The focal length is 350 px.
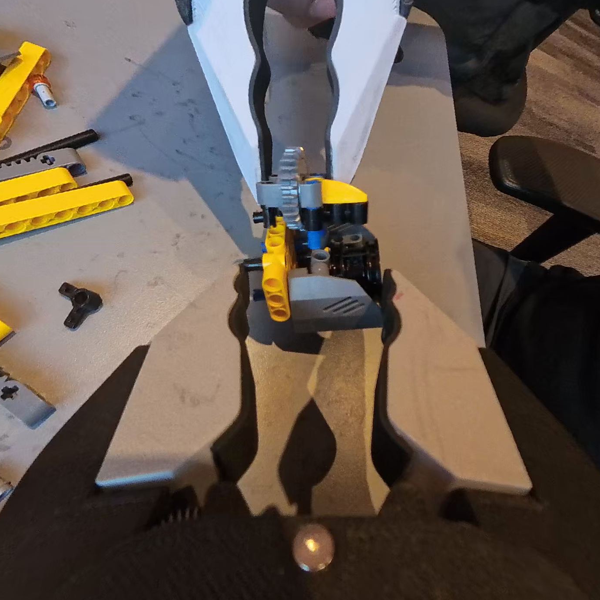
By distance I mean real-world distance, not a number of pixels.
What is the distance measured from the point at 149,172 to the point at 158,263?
4.8 centimetres

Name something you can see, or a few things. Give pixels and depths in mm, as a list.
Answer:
- desk (125, 21): 198 mm
- gear subassembly (306, 197): 124 mm
- grey-panelled block (317, 287): 130 mm

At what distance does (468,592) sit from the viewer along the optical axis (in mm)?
44

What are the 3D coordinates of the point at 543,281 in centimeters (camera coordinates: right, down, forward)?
(24.1, -1.9, 33.3)

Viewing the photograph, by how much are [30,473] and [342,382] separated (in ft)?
0.39

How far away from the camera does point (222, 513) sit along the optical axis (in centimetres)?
5.7

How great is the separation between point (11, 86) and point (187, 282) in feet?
0.36

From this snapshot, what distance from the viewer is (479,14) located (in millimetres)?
587

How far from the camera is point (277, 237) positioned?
0.13 m

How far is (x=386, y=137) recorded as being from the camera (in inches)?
9.22

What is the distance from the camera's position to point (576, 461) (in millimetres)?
62

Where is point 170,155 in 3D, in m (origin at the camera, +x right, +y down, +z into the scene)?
(-0.063, -0.072, 0.177)

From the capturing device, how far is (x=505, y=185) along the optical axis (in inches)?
13.44

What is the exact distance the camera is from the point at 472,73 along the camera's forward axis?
667 millimetres

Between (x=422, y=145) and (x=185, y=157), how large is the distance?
0.534ft
